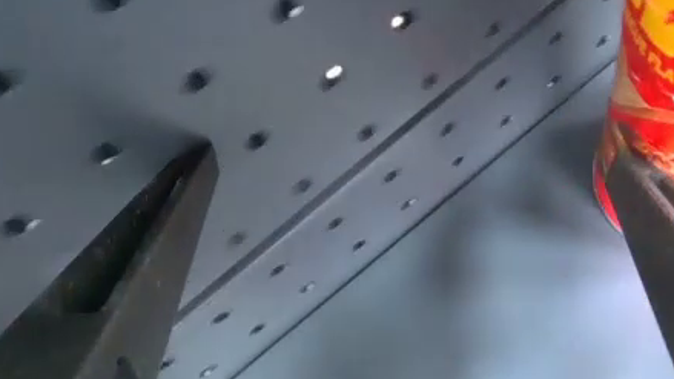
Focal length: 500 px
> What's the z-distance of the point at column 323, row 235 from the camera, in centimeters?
17.1 cm
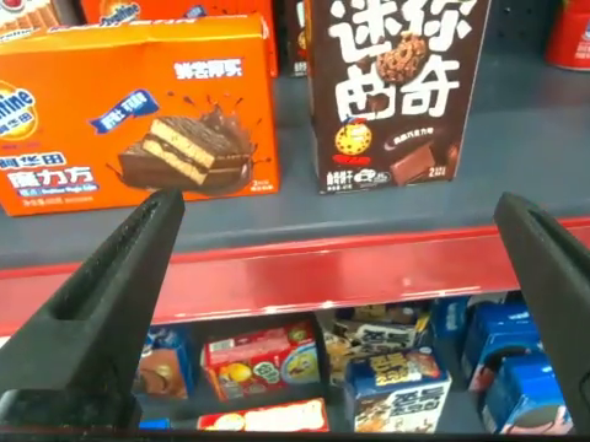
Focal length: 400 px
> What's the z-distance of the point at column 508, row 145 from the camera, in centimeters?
30.6 cm
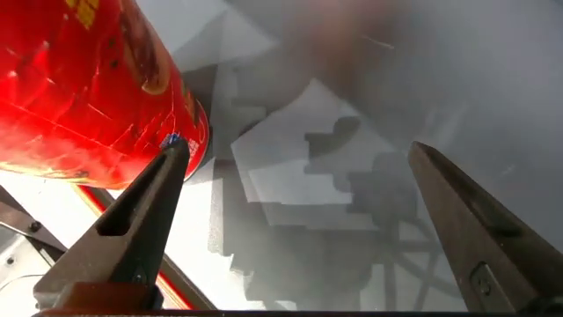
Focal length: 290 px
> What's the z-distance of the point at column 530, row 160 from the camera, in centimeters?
19.7 cm
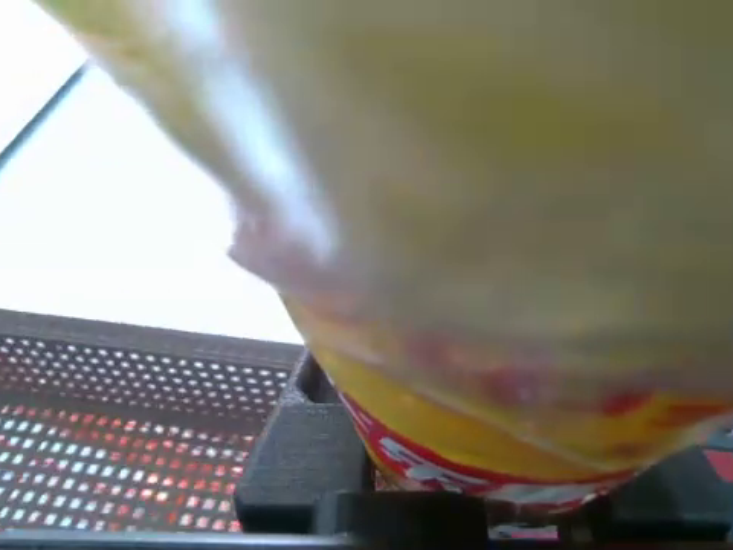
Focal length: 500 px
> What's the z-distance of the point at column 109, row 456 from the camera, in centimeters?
34.0 cm
